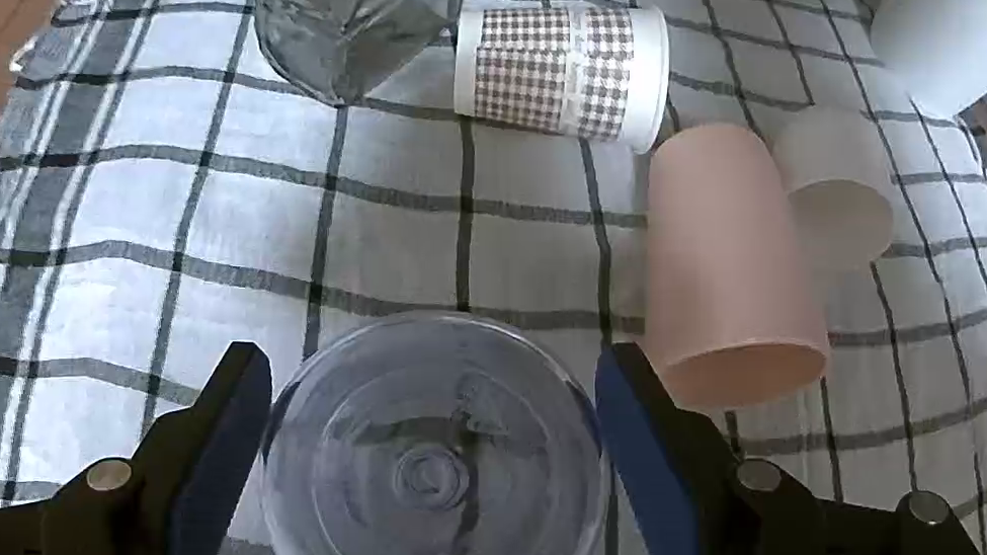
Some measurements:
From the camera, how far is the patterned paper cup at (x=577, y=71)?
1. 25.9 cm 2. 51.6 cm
1
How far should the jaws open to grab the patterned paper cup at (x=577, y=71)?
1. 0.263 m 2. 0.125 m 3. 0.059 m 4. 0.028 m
3
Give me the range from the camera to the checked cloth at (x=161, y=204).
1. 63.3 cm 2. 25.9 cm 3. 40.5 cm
2
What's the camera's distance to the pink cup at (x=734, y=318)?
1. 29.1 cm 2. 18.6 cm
2
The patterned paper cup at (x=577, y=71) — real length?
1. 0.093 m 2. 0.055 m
1
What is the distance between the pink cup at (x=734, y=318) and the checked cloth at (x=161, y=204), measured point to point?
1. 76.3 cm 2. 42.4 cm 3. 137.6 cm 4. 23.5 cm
4
